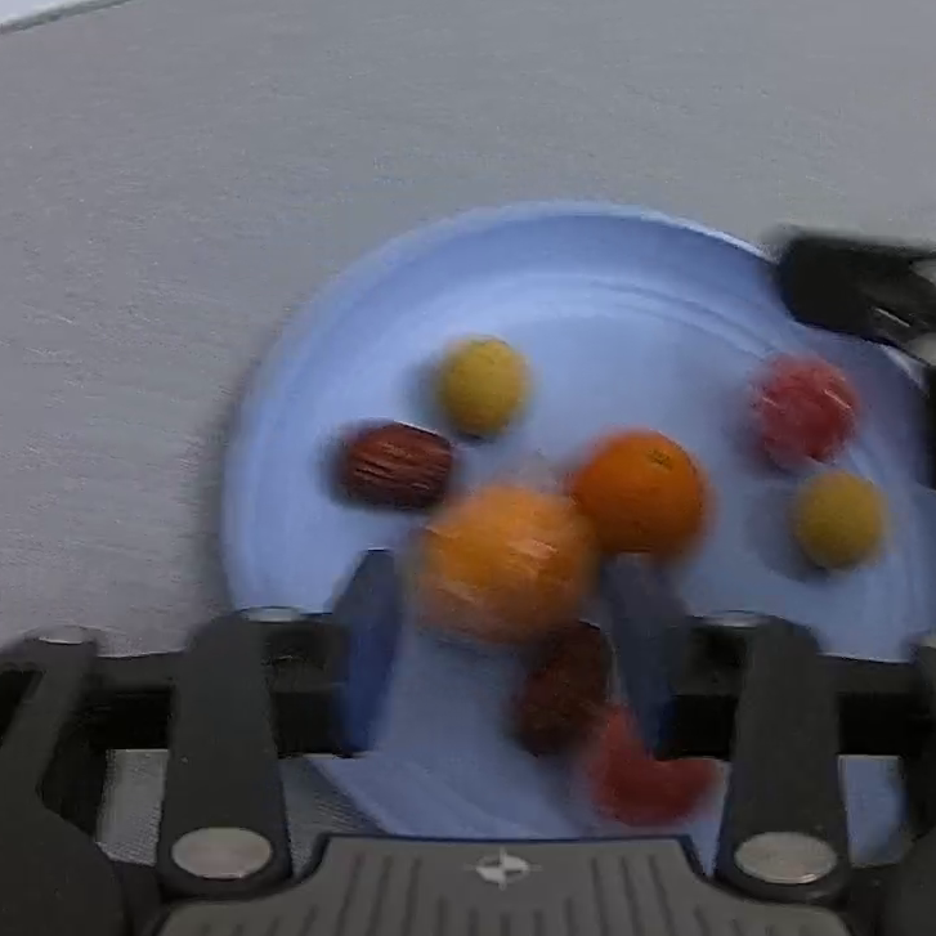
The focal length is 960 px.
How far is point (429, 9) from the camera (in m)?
0.37
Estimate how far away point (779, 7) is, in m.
0.42
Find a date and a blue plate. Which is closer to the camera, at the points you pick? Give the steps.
Date: at (395, 464), depth: about 23.6 cm
Blue plate: at (576, 282), depth: about 28.9 cm
Depths: 23.6 < 28.9
Closer: date
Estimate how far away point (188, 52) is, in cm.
34.0
